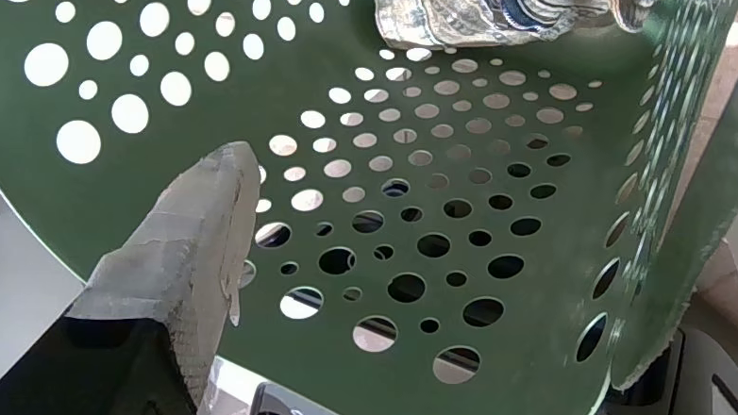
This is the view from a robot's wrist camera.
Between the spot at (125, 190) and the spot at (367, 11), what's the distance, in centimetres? 21.2 centimetres
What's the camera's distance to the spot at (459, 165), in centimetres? 34.2 centimetres
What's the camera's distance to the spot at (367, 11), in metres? 0.429 metres
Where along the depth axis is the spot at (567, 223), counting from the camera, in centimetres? 27.5 centimetres
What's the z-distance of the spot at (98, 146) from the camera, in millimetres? 301 millimetres
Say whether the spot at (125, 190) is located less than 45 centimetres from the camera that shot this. yes
